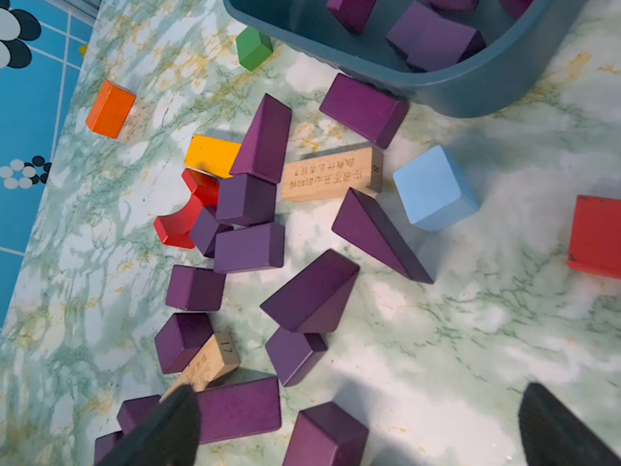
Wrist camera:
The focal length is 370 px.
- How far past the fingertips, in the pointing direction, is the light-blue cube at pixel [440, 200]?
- The remaining forward travel before the fingers are even with the light-blue cube at pixel [440, 200] is 0.096 m.
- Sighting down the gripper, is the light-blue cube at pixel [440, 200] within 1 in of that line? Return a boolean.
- False
